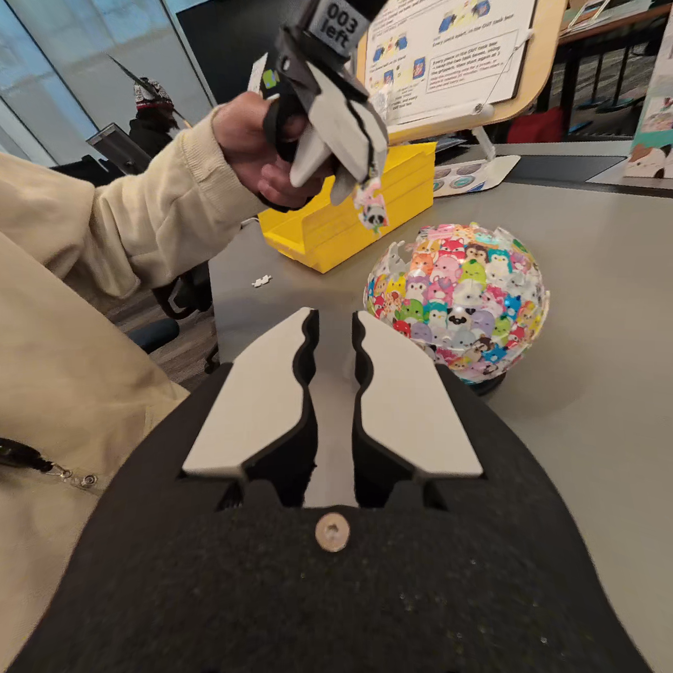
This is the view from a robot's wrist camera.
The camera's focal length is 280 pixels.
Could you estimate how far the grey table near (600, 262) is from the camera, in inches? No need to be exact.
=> That's 12 in.
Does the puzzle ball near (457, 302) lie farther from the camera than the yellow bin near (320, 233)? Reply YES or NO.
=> NO
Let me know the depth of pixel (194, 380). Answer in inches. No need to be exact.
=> 61 in or so.
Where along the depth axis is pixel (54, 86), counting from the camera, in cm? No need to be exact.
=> Maybe 353 cm.
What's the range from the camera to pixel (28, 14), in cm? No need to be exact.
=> Pixel (28, 14) sits about 321 cm away.
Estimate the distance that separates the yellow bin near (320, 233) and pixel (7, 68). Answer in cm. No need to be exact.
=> approx 566 cm
